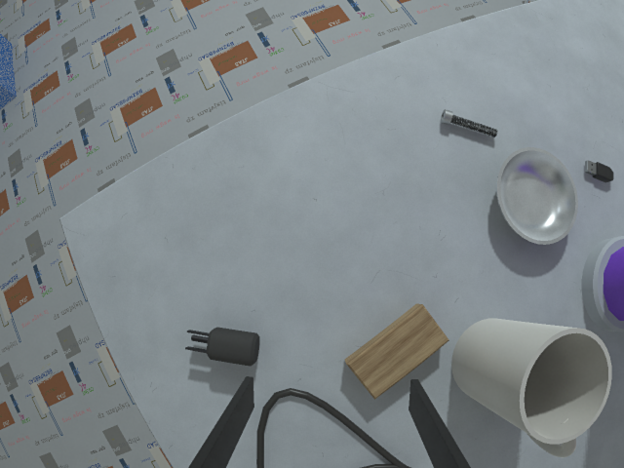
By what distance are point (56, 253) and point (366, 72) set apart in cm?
124.3

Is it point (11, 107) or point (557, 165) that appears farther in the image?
point (11, 107)

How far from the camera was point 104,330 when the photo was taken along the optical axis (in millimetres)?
289

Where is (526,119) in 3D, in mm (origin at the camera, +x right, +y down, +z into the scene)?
(200, -108, 312)

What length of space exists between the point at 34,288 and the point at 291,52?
47.65 inches

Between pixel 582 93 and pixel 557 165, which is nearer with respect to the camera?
pixel 557 165

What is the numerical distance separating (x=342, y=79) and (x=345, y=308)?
193mm

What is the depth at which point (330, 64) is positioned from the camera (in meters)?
1.208

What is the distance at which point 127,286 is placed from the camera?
0.294m

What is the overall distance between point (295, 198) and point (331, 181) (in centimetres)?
3.1

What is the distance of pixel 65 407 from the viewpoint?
1.049 meters

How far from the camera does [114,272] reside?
0.296m

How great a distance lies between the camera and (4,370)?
1.065 metres

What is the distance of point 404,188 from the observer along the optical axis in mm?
303

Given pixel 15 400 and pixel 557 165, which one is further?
pixel 15 400

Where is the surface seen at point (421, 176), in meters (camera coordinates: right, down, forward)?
(0.089, -0.047, 0.304)

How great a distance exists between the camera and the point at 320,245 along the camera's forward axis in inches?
11.71
